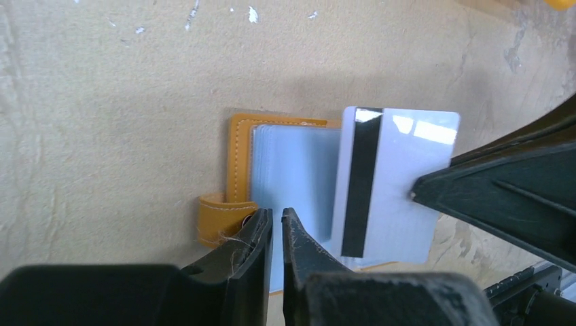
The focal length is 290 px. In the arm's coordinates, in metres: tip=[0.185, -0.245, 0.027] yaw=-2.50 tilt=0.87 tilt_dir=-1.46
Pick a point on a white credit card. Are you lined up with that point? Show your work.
White credit card: pixel (397, 140)
Spot straight below the gripper: (262, 207)
Gap right in the image ≈ 0.050 m
Gap up in the image ≈ 0.038 m
Image right, in the arm's axes = (cos(yaw), sin(yaw)) = (cos(-2.50), sin(-2.50)) = (-0.801, -0.598)
Image up, in the arm's axes = (-sin(yaw), cos(yaw)) = (0.598, -0.801)
Move = gap right × image right + gap up × image up = 0.050 × (-0.801, -0.598) + 0.038 × (0.598, -0.801) = (-0.017, -0.060) m
Target = tip + move = (0.185, -0.245) + (-0.017, -0.060) = (0.168, -0.305) m
Distance to move = √((-0.017)² + (-0.060)²) = 0.062 m
Lined up (within 0.02 m)? 0.062 ≥ 0.02, so no
